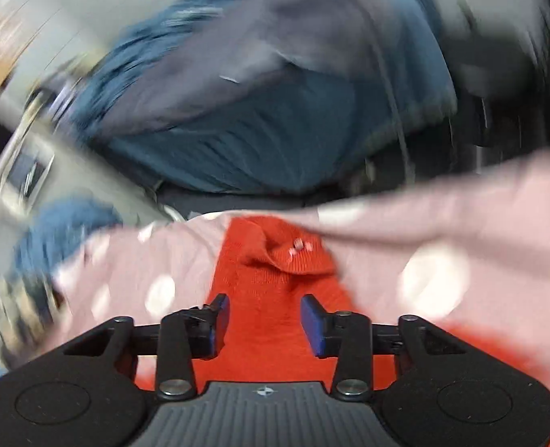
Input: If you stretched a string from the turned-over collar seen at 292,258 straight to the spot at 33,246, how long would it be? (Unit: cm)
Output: About 87.6 centimeters
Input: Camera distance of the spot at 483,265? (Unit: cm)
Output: About 23.9 centimeters
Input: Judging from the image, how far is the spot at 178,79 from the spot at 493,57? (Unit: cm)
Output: About 104.2 centimeters
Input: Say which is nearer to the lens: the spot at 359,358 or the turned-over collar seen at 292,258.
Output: The spot at 359,358
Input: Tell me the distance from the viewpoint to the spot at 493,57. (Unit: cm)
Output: About 60.0 centimeters
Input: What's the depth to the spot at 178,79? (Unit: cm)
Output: About 95.1 centimeters
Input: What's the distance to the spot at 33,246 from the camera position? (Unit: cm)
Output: About 72.2 centimeters
